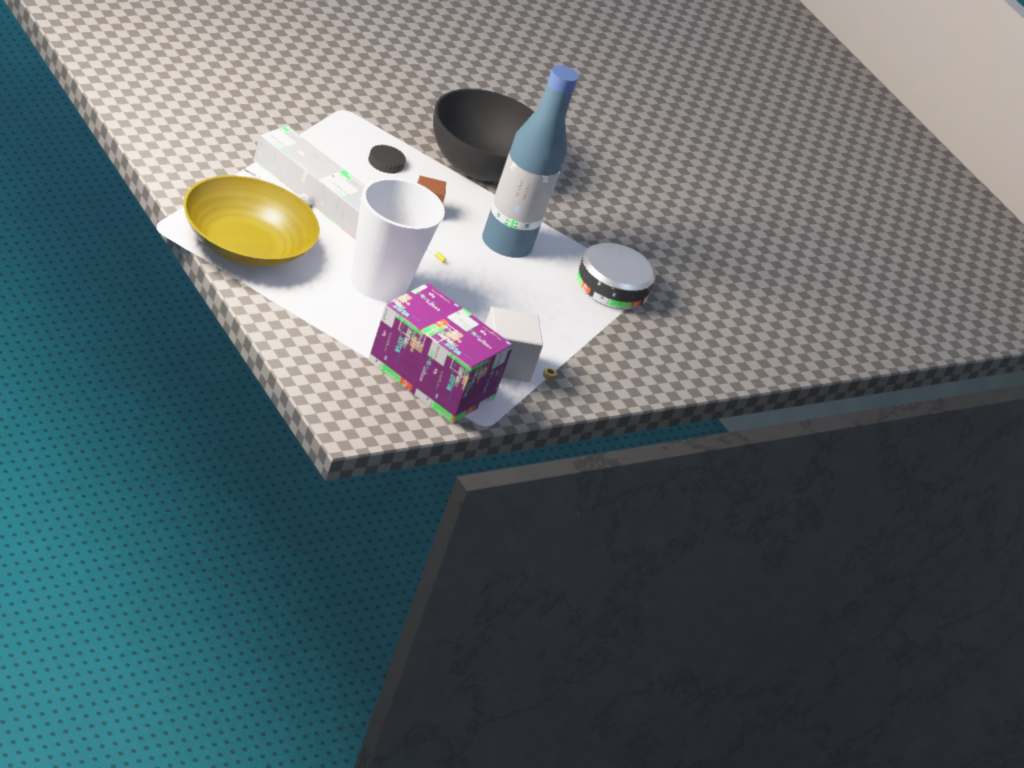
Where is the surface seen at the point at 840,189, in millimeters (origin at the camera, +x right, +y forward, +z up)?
(412, 3287, 244)

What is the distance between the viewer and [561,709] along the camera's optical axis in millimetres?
2694

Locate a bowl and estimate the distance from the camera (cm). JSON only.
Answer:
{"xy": [478, 130], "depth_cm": 312.1}

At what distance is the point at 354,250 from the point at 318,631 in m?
0.690

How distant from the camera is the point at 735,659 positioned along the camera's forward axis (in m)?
2.803

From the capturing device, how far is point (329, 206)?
114.57 inches

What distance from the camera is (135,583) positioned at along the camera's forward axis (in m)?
3.304

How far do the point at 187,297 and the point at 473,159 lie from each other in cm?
90.3

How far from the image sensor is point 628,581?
2600mm

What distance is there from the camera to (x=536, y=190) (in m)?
2.906

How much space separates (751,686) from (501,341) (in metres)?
0.489

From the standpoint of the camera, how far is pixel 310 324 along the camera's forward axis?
275.8 cm

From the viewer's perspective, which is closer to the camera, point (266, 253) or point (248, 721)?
point (266, 253)

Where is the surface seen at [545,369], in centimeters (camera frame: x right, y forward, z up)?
(3.6, 280.0, 1.5)

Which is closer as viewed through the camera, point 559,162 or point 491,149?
point 559,162

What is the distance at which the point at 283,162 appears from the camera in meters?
2.936

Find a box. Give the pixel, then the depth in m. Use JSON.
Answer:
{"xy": [440, 352], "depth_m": 2.669}

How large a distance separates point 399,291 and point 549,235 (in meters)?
0.264

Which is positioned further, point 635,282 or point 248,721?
point 248,721
